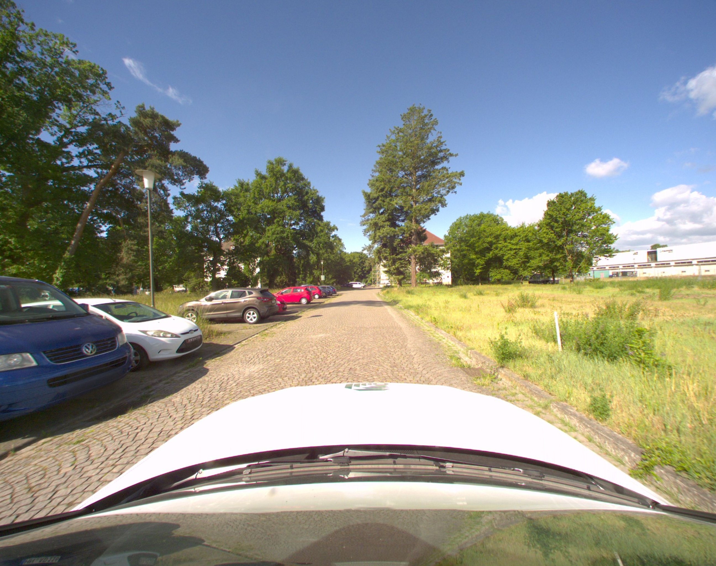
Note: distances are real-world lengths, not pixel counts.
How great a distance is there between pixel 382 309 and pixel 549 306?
8.49 metres

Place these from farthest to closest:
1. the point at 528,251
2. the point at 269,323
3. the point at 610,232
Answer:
the point at 528,251 → the point at 610,232 → the point at 269,323

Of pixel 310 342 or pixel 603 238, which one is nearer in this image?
pixel 310 342

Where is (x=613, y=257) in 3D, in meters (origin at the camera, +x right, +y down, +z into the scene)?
(26.89, -2.57, 28.81)

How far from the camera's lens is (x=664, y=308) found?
34.9 ft

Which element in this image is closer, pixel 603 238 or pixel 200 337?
pixel 200 337

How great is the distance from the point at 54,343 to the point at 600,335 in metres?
7.70

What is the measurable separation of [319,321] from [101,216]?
3470 cm

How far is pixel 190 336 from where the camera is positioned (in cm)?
613

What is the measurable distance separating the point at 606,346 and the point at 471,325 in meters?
4.57

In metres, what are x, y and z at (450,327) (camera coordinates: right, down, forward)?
(2.67, 1.41, 8.19)

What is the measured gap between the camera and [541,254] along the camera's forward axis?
113 feet

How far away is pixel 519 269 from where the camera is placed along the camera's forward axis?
43.0 m

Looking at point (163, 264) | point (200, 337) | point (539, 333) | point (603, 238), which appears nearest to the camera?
point (539, 333)

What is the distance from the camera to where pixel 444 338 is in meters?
7.58

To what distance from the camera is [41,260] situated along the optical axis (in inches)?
978

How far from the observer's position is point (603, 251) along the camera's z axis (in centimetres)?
2854

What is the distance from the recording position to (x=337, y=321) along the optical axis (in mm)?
11238

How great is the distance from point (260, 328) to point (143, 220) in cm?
2573

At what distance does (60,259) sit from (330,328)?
106 feet

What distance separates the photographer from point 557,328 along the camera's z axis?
5.84 metres

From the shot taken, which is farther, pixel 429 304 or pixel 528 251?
pixel 528 251

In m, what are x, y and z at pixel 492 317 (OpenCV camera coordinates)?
(4.95, 1.37, 10.28)
